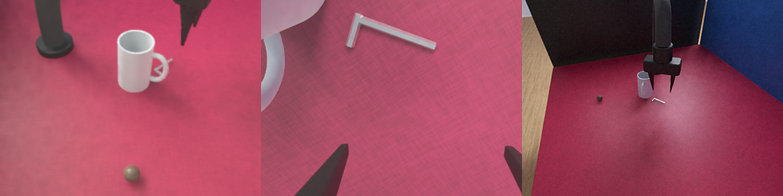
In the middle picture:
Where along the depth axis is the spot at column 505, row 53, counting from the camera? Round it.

about 20 cm

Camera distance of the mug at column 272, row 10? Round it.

about 11 cm

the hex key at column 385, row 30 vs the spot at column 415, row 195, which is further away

the spot at column 415, row 195

